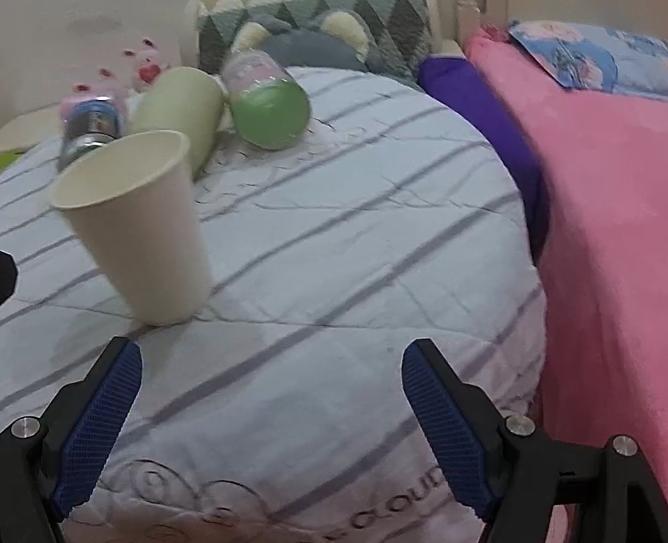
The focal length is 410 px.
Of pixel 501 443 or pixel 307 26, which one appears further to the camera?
pixel 307 26

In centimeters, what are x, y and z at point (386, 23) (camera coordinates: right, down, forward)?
(15.9, -63.5, 93.0)

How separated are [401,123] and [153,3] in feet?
4.043

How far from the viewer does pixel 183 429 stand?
0.523 feet

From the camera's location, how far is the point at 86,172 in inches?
7.15

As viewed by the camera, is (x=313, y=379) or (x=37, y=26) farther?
(x=37, y=26)

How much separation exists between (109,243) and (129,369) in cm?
8.2

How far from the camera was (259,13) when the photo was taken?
3.110 ft

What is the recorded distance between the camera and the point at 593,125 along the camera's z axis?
0.639 m

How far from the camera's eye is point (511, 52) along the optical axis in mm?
945

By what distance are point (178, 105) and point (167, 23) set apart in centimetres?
117.7

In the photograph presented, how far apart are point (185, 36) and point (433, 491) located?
124.1 cm

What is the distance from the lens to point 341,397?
169 millimetres

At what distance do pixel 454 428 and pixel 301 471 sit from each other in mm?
89

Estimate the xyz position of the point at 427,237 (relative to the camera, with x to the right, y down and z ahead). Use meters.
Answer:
(0.055, -0.019, 0.235)

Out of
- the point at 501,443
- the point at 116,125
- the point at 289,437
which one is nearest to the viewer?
the point at 501,443

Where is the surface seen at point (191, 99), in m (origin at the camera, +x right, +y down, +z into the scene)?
(-0.112, -0.139, 0.298)

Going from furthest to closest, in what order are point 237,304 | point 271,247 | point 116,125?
point 116,125 > point 271,247 > point 237,304

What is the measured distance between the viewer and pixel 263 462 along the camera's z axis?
0.153 metres

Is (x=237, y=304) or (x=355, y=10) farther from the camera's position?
(x=355, y=10)

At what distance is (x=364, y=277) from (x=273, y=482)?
11.2cm

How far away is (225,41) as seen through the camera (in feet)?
3.220

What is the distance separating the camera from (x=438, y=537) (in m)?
0.177
